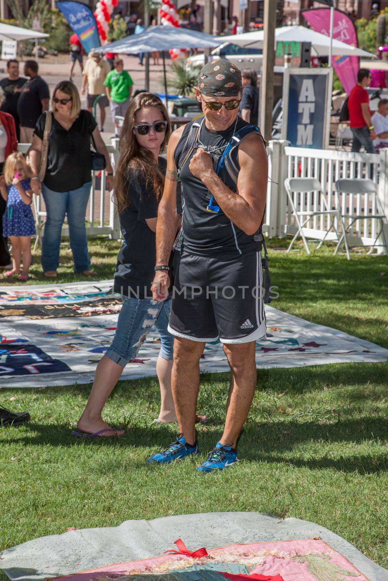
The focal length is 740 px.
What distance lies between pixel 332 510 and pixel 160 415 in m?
1.43

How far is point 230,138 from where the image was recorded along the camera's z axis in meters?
3.51

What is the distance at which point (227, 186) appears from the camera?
137 inches

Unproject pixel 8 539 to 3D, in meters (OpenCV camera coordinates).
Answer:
(-0.78, 1.05, 3.13)

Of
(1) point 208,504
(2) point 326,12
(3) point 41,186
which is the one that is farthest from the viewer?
(2) point 326,12

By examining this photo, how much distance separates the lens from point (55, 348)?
5.93 m

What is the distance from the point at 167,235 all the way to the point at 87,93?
18363 mm

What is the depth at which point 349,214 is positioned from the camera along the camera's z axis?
32.5 feet

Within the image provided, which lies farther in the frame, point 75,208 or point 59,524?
point 75,208

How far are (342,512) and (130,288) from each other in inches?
63.2

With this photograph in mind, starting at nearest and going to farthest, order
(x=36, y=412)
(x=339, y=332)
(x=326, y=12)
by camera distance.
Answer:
1. (x=36, y=412)
2. (x=339, y=332)
3. (x=326, y=12)

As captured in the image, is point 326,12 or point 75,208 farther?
point 326,12

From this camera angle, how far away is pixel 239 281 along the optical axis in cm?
358

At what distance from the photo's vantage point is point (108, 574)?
110 inches

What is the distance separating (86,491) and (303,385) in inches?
79.1

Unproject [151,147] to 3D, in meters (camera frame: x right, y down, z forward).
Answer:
(-0.24, -0.79, 4.10)

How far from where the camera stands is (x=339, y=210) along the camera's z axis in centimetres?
1001

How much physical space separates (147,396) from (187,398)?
1.13m

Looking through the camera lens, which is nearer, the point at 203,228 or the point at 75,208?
the point at 203,228

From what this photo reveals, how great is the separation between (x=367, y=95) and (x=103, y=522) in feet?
42.5

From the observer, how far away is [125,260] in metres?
4.11

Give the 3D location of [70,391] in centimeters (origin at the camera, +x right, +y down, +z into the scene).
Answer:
(-83, 68, 500)

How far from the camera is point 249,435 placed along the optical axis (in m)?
4.34
